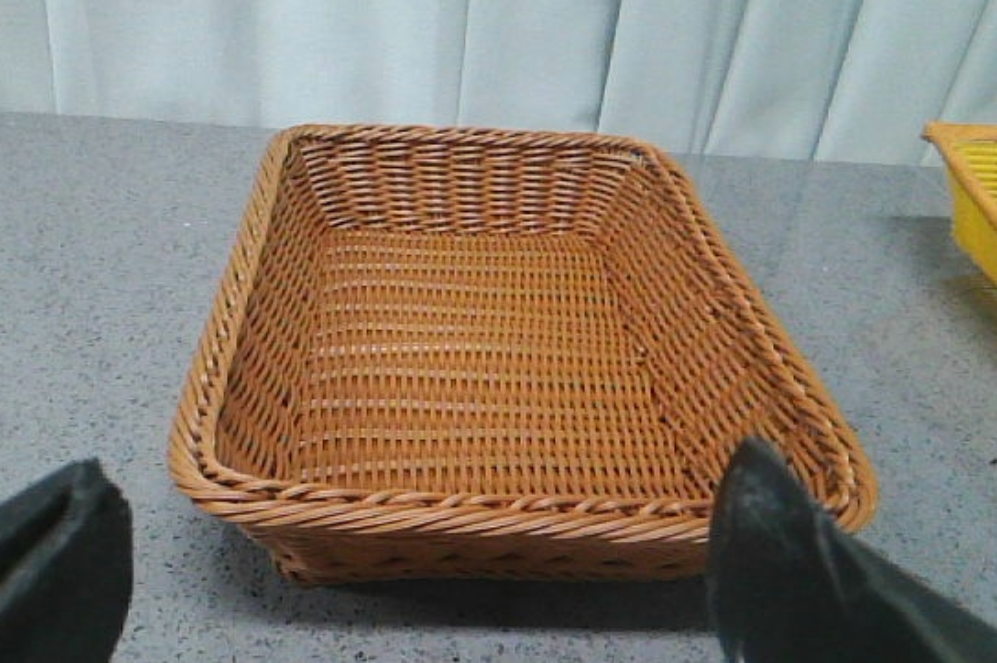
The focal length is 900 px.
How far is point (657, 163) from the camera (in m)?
0.535
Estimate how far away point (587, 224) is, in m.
0.570
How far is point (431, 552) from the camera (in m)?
0.302
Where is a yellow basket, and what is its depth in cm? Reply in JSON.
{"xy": [985, 158], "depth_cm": 60.1}
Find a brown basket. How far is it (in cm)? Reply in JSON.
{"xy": [492, 354], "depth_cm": 45.5}
